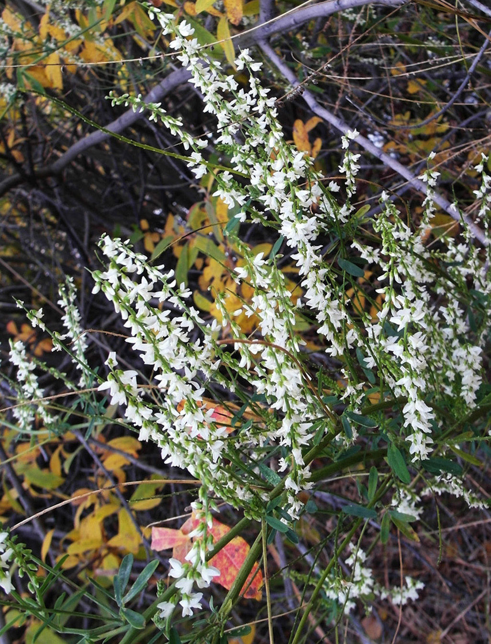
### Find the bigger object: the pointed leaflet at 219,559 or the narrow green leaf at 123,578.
pointed leaflet

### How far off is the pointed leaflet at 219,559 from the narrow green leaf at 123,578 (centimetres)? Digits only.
8.9

